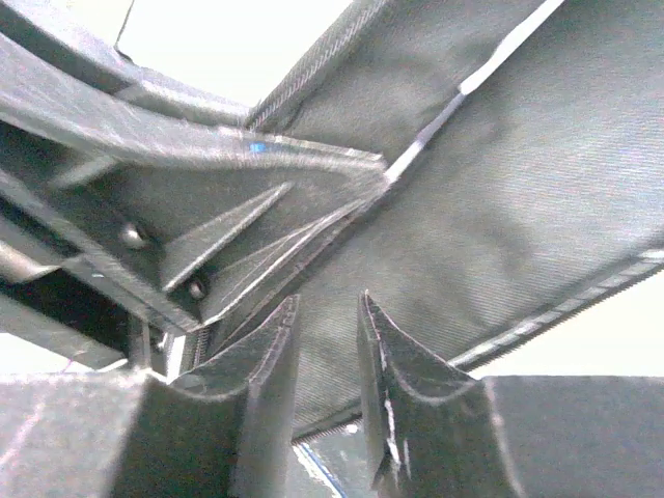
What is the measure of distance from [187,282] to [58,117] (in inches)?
2.43

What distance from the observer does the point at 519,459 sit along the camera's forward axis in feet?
0.10

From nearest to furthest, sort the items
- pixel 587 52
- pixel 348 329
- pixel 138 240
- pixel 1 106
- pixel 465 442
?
pixel 465 442 < pixel 1 106 < pixel 138 240 < pixel 587 52 < pixel 348 329

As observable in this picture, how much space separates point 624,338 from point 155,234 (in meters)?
0.19

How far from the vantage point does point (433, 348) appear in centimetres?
22.0

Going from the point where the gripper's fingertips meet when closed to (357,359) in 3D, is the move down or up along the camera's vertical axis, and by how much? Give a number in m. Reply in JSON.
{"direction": "down", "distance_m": 0.043}

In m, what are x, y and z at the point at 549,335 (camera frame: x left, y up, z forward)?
(-0.103, -0.039, 0.191)

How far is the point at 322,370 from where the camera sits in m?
0.25

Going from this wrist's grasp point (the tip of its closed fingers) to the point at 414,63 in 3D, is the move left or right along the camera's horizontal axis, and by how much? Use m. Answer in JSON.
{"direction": "right", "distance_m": 0.023}

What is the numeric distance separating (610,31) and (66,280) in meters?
0.23

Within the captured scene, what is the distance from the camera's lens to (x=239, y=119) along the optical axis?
11.2 centimetres

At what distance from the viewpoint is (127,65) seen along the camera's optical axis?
0.341 feet

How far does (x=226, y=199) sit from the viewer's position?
0.363 ft

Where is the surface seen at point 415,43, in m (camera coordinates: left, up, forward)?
(-0.021, 0.053, 0.102)

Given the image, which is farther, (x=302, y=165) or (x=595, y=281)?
(x=595, y=281)

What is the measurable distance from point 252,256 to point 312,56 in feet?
0.20

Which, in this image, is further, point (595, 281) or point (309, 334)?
point (309, 334)

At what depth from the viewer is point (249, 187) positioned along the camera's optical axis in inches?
4.36

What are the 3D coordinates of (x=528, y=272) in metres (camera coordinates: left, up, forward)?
(-0.094, -0.009, 0.195)

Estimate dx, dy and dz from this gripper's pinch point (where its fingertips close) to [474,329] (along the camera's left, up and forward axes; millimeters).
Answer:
(-75, -20, 60)

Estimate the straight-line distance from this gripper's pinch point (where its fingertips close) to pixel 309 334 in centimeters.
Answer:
11.6

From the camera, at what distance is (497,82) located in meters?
0.20

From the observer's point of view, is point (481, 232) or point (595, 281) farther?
point (481, 232)

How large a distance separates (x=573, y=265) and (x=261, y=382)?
0.17 metres

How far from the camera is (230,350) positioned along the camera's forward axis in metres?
0.09

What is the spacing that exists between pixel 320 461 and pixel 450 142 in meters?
0.21

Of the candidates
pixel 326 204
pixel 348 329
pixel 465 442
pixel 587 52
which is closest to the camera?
pixel 465 442
